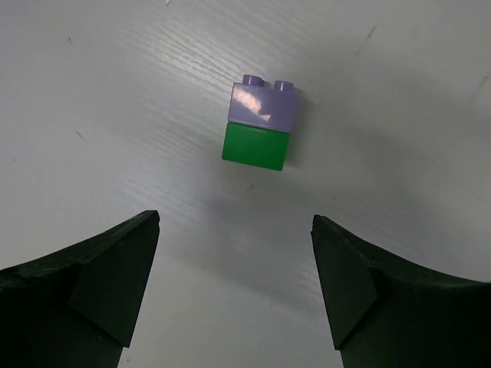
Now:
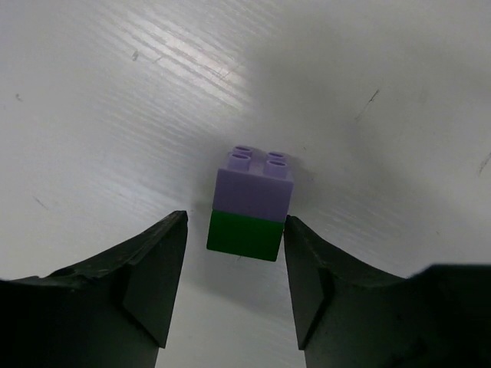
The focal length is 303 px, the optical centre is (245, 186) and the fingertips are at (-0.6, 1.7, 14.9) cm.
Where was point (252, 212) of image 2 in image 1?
[261, 122]
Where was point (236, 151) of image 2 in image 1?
[250, 75]
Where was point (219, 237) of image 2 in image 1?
[233, 147]
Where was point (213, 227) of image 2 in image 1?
[228, 140]
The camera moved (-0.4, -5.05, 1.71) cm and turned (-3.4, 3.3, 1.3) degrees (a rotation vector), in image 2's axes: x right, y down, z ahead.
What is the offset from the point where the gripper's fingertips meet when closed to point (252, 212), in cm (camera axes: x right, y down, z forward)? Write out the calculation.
In image 1: (261, 122)
Lens distortion: small
Corrected for the turn = (261, 122) rotated by (3.4, -3.3, -1.3) degrees = (242, 103)
Parallax in y = 103 − 212 = -109 px
Pixels from centre = 103 − 186 = -83 px
Depth = (focal length × move down − pixels from centre × move ahead) ÷ parallax = (303 × (-5.05) − (-83) × 1.71) ÷ (-109) = (-1530.15 − (-141.93)) ÷ (-109) = -1388.22 ÷ (-109) = 12.7 cm
Right of the camera = (x − centre x) × depth ÷ focal length = (252 − 245) × 12.7 ÷ 303 = 0.3 cm
Down from the camera = (y − centre y) × depth ÷ focal length = (212 − 186) × 12.7 ÷ 303 = 1.1 cm
Offset = (right, down, depth) − fingertips = (0.3, 1.1, 12.7) − (-0.6, 1.7, 14.9) = (0.9, -0.6, -2.2) cm
Between the fingers? no
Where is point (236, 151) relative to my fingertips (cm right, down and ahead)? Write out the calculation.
In image 1: (250, 75)
Lens distortion: small
Corrected for the turn = (250, 75) rotated by (3.4, -3.3, -1.3) degrees = (230, 54)
Parallax in y = 54 − 151 = -97 px
Pixels from centre = 54 − 186 = -132 px
Depth = (focal length × move down − pixels from centre × move ahead) ÷ parallax = (303 × (-5.05) − (-132) × 1.71) ÷ (-97) = (-1530.15 − (-225.72)) ÷ (-97) = -1304.43 ÷ (-97) = 13.4 cm
Right of the camera = (x − centre x) × depth ÷ focal length = (236 − 245) × 13.4 ÷ 303 = -0.4 cm
Down from the camera = (y − centre y) × depth ÷ focal length = (151 − 186) × 13.4 ÷ 303 = -1.5 cm
Offset = (right, down, depth) − fingertips = (-0.4, -1.5, 13.4) − (-0.6, 1.7, 14.9) = (0.2, -3.2, -1.5) cm
Between the fingers? no
